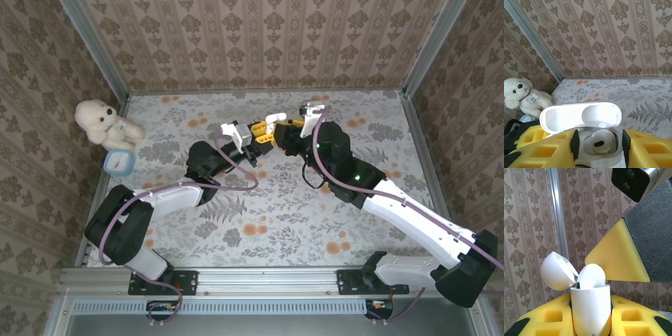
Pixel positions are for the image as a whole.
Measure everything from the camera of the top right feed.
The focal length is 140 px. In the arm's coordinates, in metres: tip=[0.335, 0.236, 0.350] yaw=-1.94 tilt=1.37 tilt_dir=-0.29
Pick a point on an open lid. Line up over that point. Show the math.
Open lid: at (580, 117)
Spot straight below the gripper: (600, 136)
Offset right in the image ≈ -0.011 m
Offset up in the image ≈ 0.012 m
Image right, in the arm's axes = (cos(yaw), sin(yaw)) = (cos(-1.94), sin(-1.94)) = (-0.361, -0.933)
Image up, in the arm's axes = (-sin(yaw), cos(yaw)) = (0.933, -0.361)
Move = offset right × image right + offset up × image up = -0.011 × (-0.361, -0.933) + 0.012 × (0.933, -0.361) = (0.015, 0.006) m
Goal = tip + move = (0.335, 0.236) + (0.015, 0.006) = (0.350, 0.242) m
Length of the move = √(0.015² + 0.006²) = 0.016 m
Lined up already (within 0.02 m)? 0.016 < 0.02, so yes
